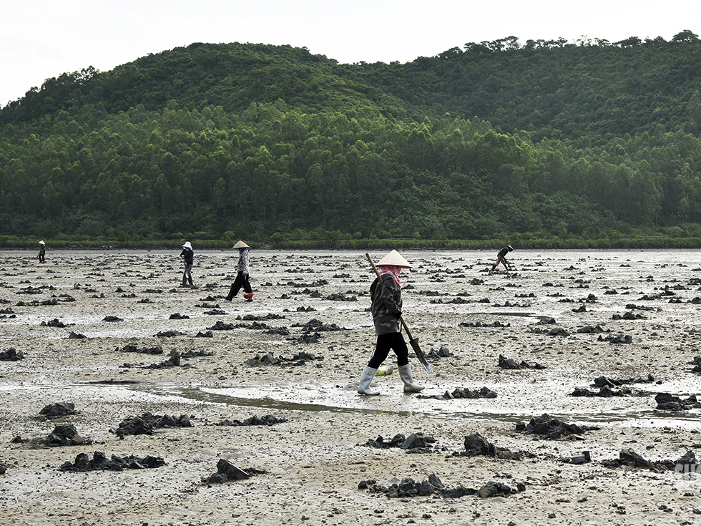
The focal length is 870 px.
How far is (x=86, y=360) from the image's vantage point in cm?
1827

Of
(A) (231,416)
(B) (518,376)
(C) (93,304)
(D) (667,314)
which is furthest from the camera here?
(C) (93,304)

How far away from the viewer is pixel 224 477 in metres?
9.05

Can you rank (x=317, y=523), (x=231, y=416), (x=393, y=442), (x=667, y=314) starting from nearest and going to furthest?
(x=317, y=523) < (x=393, y=442) < (x=231, y=416) < (x=667, y=314)

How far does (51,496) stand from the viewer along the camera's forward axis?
857 cm

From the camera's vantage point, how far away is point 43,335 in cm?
2245

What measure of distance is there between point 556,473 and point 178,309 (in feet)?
73.0

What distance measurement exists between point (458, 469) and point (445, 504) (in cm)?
117

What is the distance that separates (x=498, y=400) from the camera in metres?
13.4

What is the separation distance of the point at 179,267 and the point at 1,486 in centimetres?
5993

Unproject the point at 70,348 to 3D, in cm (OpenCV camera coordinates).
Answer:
(-643, 196, 2007)

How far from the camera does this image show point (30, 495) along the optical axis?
338 inches

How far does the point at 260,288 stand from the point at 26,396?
85.4 feet

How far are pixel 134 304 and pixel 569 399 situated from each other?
21.8m

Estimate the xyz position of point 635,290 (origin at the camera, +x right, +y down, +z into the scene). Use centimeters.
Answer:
(1258, 123, 3807)

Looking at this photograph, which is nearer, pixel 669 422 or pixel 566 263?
pixel 669 422

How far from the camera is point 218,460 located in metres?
9.76

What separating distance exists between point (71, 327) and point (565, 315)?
14.7 m

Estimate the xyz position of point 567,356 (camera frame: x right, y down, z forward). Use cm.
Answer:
(453, 194, 1801)

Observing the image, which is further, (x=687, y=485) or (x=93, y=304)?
(x=93, y=304)

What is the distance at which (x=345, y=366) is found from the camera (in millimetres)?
17099

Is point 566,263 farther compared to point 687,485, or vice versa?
point 566,263

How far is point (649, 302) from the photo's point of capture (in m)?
31.9
